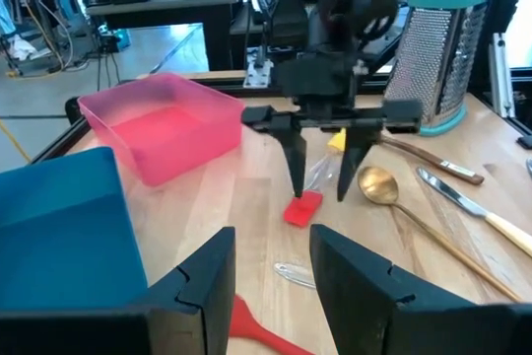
Would it be wrong to say the gripper is to the left of the cream plastic knife at <523, 241> in the wrist camera image?
No

To pass between the gold spoon at <376, 180> and the cream plastic knife at <523, 241> without going around either, which side of the gold spoon at <376, 180> should the fingers skim past, right or left?
Right

In a horizontally flipped copy of this photo, which side would the gold spoon at <376, 180> be on compared with the red spoon at <244, 328>, right or left?
Left

